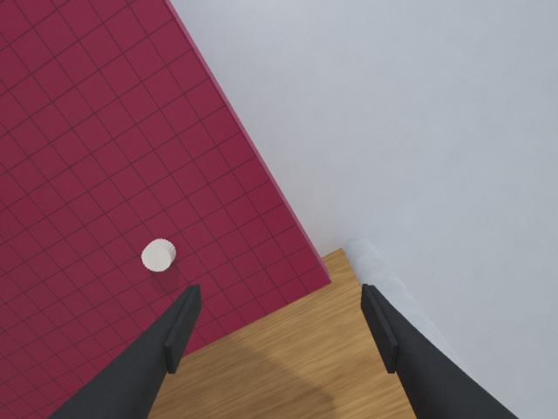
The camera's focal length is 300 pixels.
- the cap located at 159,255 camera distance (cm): 23.5
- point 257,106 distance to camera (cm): 80.8
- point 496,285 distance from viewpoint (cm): 97.4
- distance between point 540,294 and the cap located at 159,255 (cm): 122.7
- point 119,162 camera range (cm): 22.6
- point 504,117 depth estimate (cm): 82.4
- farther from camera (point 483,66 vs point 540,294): point 540,294
